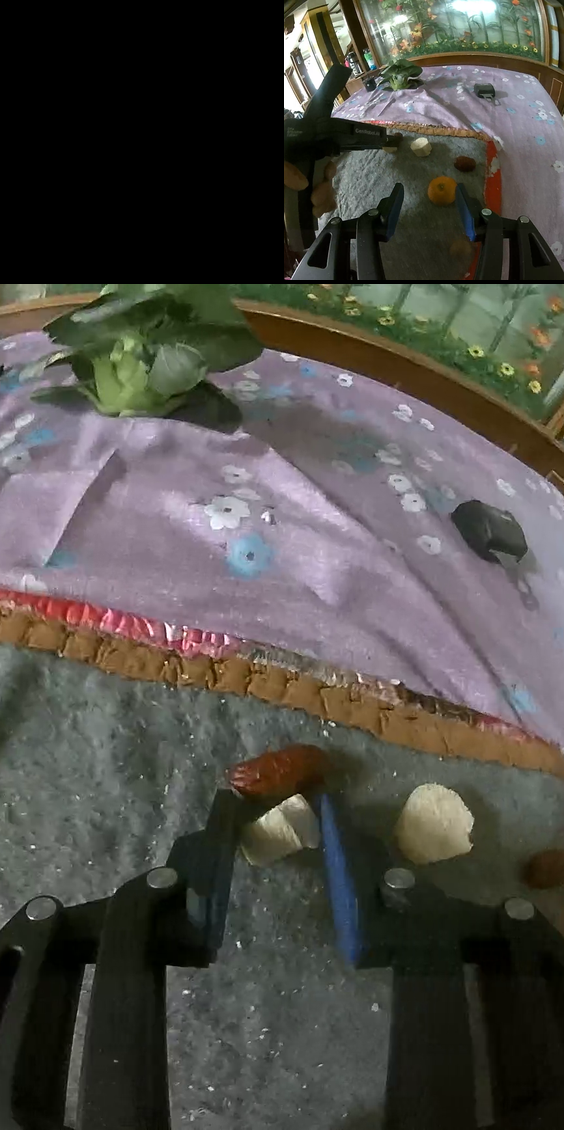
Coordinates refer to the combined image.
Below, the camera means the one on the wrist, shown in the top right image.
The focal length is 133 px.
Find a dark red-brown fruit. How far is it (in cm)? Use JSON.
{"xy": [464, 163], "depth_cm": 16.2}
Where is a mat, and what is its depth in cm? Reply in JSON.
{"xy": [383, 172], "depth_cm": 19.9}
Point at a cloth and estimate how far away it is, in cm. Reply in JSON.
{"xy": [534, 140], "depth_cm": 17.3}
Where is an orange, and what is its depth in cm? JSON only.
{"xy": [442, 190], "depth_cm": 13.3}
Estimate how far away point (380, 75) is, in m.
0.397
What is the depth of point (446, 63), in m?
1.029
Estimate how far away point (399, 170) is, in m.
0.196
